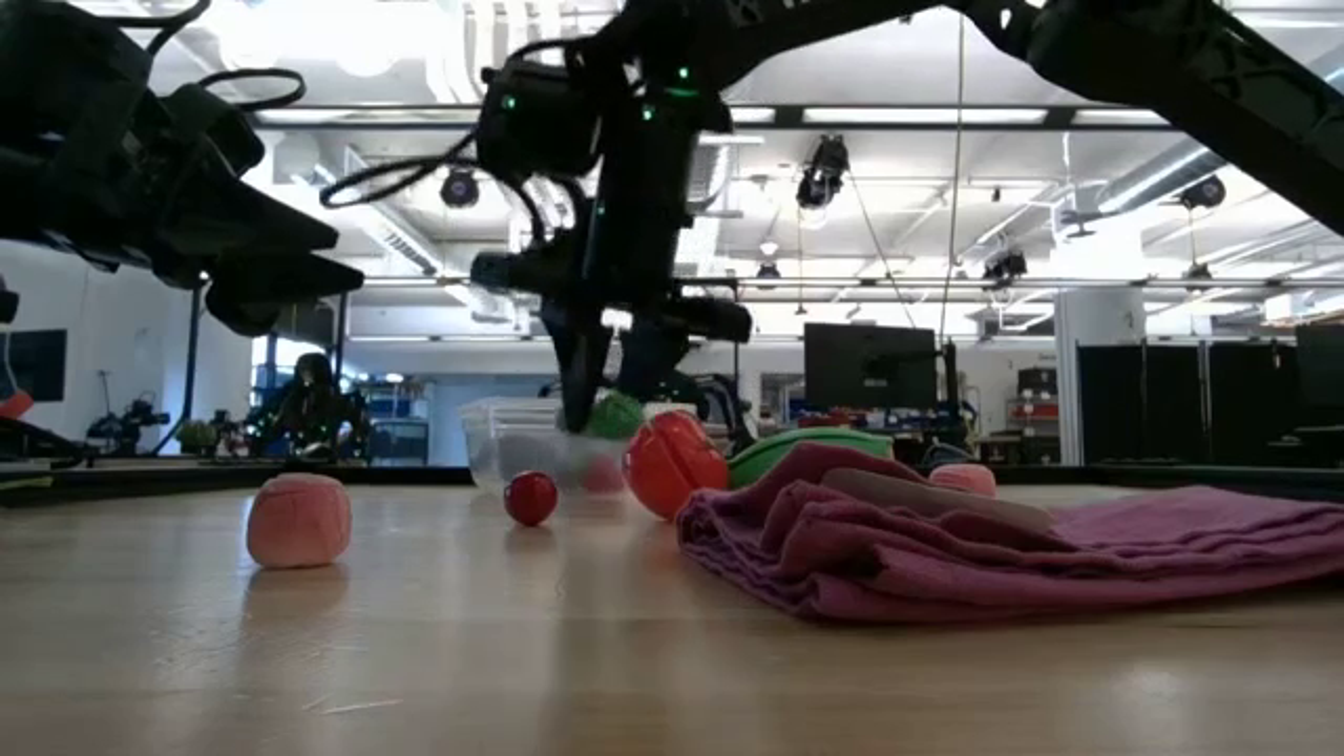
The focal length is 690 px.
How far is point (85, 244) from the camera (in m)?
0.38
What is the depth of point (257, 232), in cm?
36.6
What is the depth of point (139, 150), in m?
0.33
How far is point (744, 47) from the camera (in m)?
0.42
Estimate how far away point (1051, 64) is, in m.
0.43
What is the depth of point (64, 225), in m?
0.37
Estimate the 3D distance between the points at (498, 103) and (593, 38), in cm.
6.9
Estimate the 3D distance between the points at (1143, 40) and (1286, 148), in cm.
9.8
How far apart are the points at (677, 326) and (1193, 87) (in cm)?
32.4
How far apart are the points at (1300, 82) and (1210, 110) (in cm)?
4.1
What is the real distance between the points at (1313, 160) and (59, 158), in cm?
62.4
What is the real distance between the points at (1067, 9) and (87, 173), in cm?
50.7
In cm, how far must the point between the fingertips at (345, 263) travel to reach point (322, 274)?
3.2
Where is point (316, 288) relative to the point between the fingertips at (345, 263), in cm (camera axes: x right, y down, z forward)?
-2.7, 1.3, 1.8
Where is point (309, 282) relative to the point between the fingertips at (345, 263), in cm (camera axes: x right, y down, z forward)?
-3.1, 0.8, 1.9
